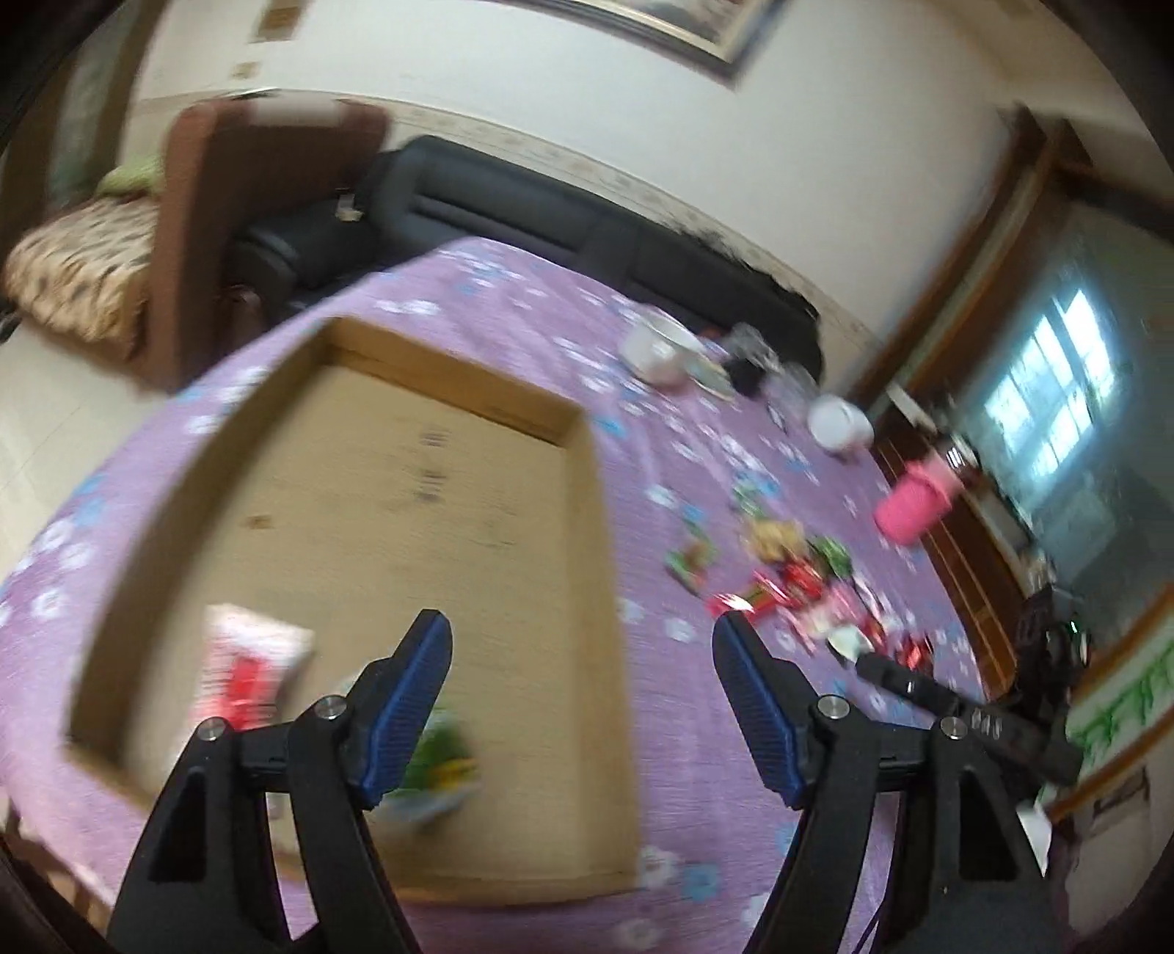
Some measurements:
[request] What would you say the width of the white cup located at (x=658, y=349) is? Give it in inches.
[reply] 3.1 in
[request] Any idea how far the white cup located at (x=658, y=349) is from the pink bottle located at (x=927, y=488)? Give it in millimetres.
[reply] 424 mm
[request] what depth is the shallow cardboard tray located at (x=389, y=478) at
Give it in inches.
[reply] 9.1 in
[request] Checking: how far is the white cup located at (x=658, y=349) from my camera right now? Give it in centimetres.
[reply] 45.4 cm
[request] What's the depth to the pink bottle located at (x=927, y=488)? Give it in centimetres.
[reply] 49.3 cm
